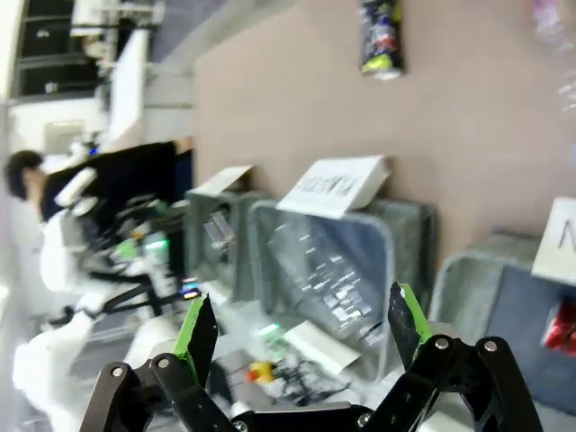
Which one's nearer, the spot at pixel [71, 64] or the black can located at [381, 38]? The black can located at [381, 38].
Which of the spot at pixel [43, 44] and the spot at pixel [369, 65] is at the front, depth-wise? The closer one is the spot at pixel [369, 65].
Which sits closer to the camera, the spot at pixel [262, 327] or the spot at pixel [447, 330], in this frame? The spot at pixel [447, 330], by the look of it.
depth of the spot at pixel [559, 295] Depth: 256 mm.
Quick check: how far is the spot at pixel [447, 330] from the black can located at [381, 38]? Estimated: 366 mm.
